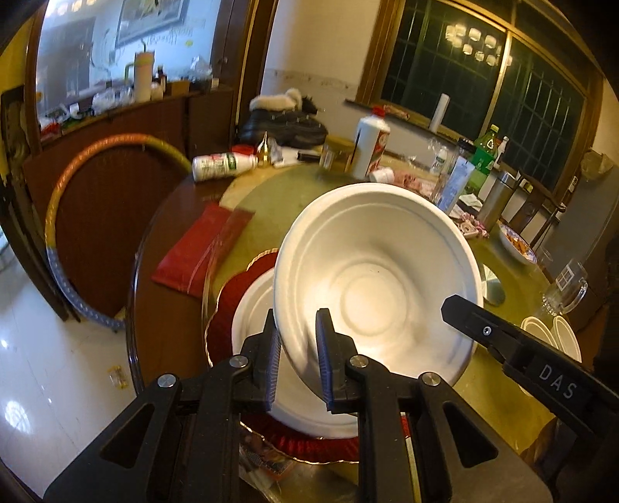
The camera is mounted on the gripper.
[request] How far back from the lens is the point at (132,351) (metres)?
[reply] 0.201
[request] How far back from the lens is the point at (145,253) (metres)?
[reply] 0.302
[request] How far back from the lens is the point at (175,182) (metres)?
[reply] 1.117
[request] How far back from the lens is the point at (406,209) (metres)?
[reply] 0.143
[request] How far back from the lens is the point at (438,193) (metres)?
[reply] 0.528
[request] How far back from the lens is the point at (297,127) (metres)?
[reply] 0.618
